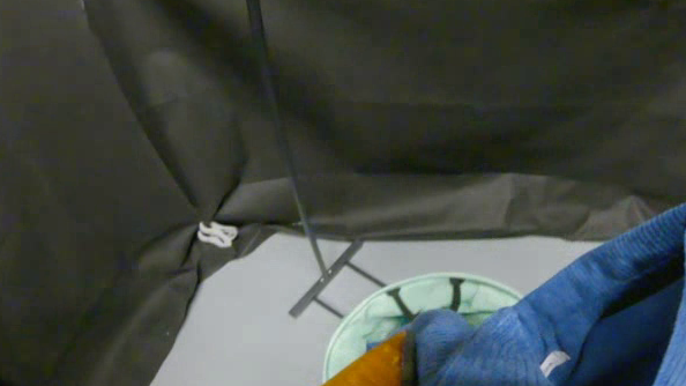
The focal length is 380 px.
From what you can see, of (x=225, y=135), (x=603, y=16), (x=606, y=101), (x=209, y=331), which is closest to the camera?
(x=603, y=16)

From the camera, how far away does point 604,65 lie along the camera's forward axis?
50.0 cm

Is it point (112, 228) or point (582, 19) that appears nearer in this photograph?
point (582, 19)

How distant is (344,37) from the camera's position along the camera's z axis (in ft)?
1.86

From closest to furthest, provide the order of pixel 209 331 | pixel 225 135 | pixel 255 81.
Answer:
1. pixel 255 81
2. pixel 225 135
3. pixel 209 331

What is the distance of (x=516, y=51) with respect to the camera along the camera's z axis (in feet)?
1.72

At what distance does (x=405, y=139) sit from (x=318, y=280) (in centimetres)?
53.4

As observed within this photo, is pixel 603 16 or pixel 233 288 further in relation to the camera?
pixel 233 288

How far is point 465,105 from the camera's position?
638 mm

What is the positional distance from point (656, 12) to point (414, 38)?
446 mm

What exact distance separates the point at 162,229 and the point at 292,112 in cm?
55.3

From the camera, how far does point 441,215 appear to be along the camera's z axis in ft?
3.11

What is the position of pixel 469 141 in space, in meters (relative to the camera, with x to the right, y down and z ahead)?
(0.255, -0.119, 0.709)

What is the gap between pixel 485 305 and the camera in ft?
1.73

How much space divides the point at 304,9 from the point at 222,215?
28.43 inches

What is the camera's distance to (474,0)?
1.544ft

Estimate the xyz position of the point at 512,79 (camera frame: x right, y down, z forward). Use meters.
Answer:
(0.292, -0.230, 0.572)

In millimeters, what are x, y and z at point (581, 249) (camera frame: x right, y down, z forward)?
(681, 199, 899)

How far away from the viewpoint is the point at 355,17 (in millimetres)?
535

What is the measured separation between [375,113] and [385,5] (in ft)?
0.80

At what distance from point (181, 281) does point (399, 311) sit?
2.597 ft

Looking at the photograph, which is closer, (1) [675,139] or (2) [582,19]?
(2) [582,19]

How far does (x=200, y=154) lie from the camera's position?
33.99 inches
